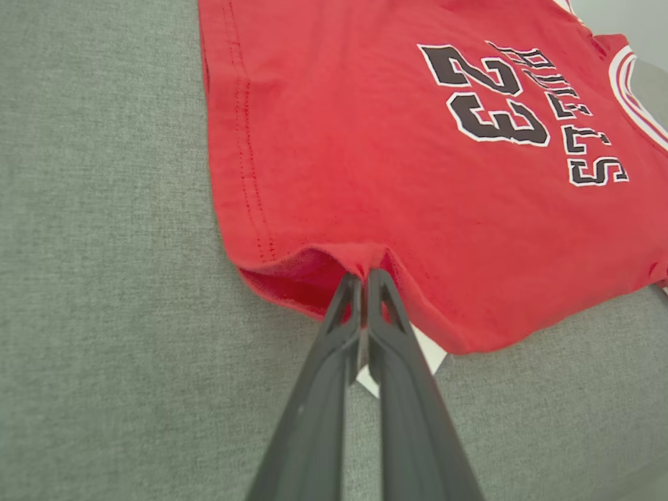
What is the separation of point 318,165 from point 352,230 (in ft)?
0.117

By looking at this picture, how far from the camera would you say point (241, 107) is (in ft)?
0.539

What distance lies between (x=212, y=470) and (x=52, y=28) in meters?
0.199

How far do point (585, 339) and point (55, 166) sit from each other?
0.256 metres

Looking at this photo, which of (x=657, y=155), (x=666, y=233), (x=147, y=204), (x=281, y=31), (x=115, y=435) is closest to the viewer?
(x=115, y=435)

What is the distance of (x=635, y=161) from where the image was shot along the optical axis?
245mm

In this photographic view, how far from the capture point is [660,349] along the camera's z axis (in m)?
0.199

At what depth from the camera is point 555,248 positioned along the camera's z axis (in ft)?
0.608

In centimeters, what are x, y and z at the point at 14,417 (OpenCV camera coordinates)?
(-9.6, 5.0, 10.7)

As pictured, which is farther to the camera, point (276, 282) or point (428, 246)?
point (428, 246)

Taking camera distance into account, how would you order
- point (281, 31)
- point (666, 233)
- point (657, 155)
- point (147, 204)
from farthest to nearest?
1. point (657, 155)
2. point (666, 233)
3. point (281, 31)
4. point (147, 204)

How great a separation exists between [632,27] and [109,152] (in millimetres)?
920

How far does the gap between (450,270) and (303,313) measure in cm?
7.4

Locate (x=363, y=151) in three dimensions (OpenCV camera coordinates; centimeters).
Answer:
(1.4, -4.9, 17.3)

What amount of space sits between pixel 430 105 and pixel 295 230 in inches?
4.64

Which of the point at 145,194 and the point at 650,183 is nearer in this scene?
the point at 145,194

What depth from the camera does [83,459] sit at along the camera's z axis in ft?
0.358

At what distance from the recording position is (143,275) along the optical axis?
5.06 inches

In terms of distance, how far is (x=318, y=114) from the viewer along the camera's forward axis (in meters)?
0.174

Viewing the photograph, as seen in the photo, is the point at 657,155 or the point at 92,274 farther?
the point at 657,155

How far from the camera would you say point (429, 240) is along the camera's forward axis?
166mm

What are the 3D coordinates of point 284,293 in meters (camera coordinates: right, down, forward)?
(-0.019, 0.016, 0.135)

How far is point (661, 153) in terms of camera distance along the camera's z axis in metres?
0.267
